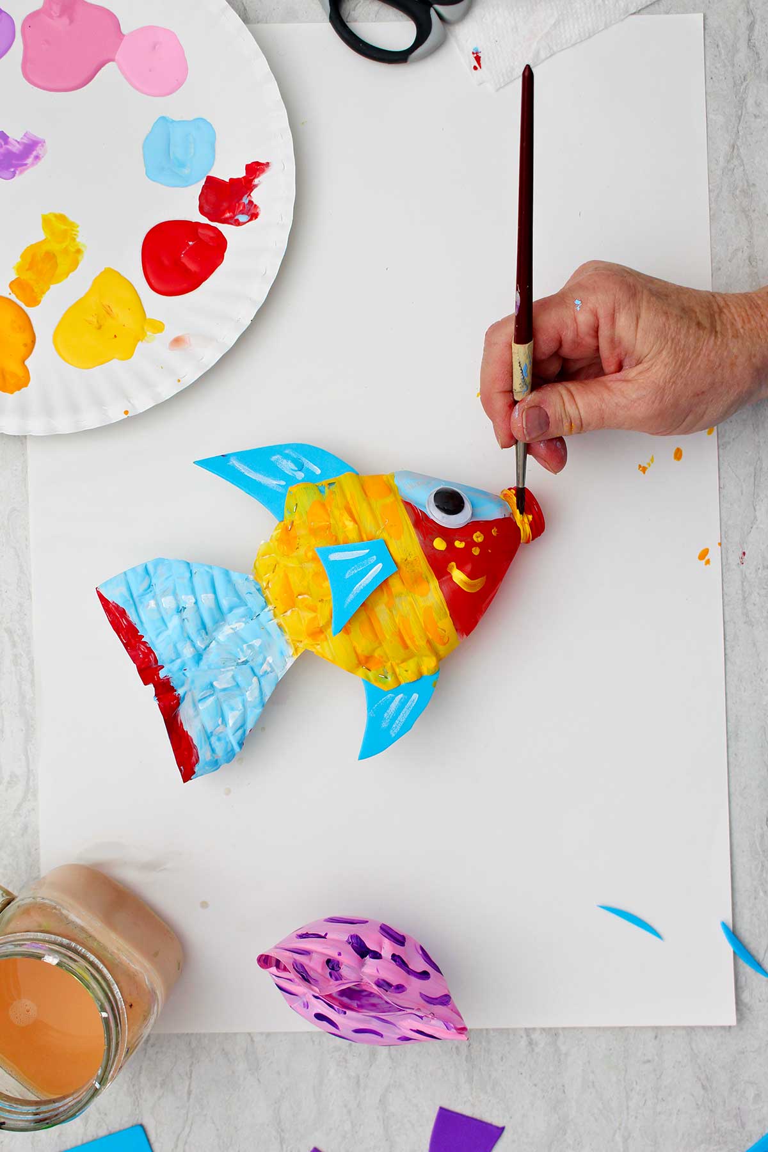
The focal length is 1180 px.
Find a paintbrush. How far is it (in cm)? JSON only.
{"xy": [523, 279], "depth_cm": 46.8}
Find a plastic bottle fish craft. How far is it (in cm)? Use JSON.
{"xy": [319, 596], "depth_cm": 51.7}
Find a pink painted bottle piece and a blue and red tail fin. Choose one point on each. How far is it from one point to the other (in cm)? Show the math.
Pink painted bottle piece: pixel (363, 983), depth ≈ 50.3 cm
Blue and red tail fin: pixel (198, 653), depth ≈ 52.9 cm
Gap in the image plane ≈ 15.8 cm
Depth gap = 52.9 - 50.3 = 2.6 cm
Distance = √(gap in the image plane² + depth gap²) = √(15.8² + 2.6²) = 16.0 cm
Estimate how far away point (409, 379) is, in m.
0.56
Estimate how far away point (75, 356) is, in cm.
54.9
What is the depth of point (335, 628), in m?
0.51
